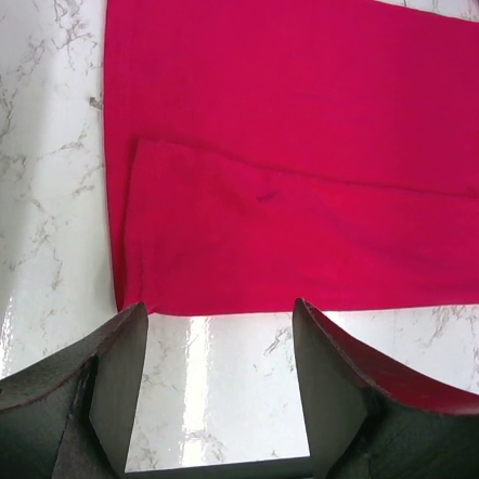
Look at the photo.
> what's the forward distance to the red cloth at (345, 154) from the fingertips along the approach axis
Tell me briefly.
Approximately 249 mm.
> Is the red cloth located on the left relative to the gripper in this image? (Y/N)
N
